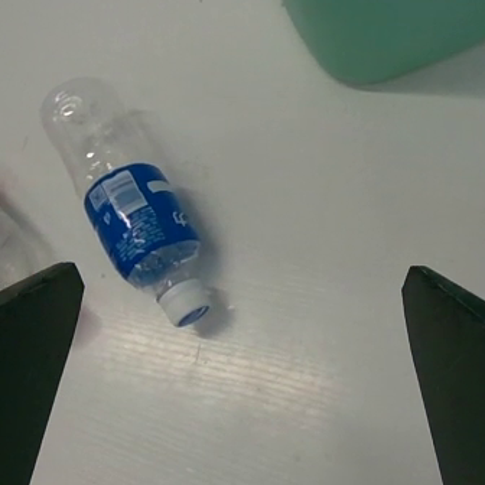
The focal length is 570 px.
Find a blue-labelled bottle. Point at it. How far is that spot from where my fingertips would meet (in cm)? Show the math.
Where the fingertips would meet: at (238, 279), depth ≈ 14.9 cm
Blue-labelled bottle: at (150, 240), depth ≈ 37.7 cm
Ahead = object depth - fingertip depth = 37.7 - 14.9 = 22.8 cm
Right of the fingertips ≈ -6.7 cm
Down from the fingertips ≈ 0.3 cm
Distance = √(ahead² + right² + down²) = √(22.8² + (-6.7)² + 0.3²) = 23.8 cm
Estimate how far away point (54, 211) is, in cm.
47.5
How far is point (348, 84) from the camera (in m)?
0.454
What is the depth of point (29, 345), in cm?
12.0
